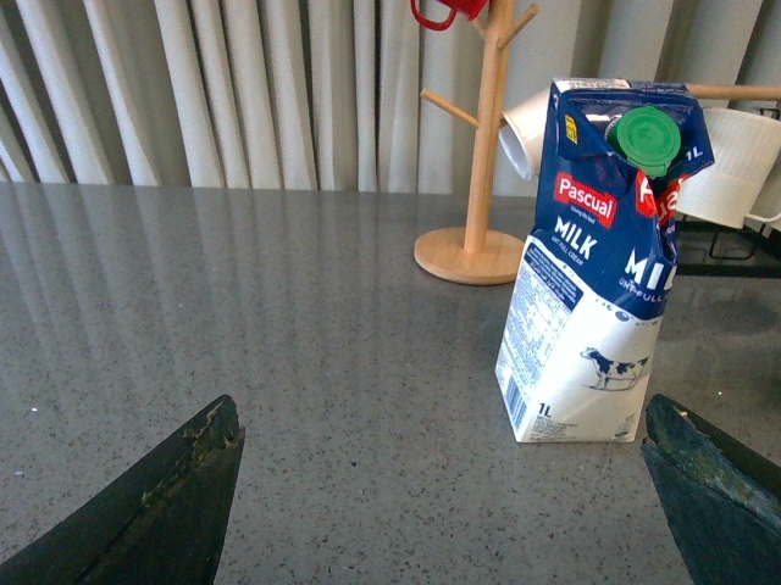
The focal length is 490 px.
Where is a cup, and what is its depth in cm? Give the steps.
Pixel: (720, 195)
Opposite edges: (724, 226), (751, 113)
Span in pixels = √((751 - 724)² + (226 - 113)²) = 116 px
Actual span ≈ 9.9 cm
Depth = focal length × actual span / span in pixels = 490 × 9.9 / 116 = 41.8 cm
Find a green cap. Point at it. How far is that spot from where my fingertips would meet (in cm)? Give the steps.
Where the fingertips would meet: pixel (433, 402), depth ≈ 10.2 cm
Green cap: pixel (647, 134), depth ≈ 21.8 cm
Forward = object depth - fingertip depth = 21.8 - 10.2 = 11.6 cm
Right of the fingertips ≈ 10.7 cm
Down from the fingertips ≈ -9.6 cm
Total distance = √(forward² + right² + down²) = √(11.6² + 10.7² + (-9.6)²) = 18.5 cm
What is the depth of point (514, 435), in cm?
30.4
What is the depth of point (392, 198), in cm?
71.4
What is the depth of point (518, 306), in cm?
31.2
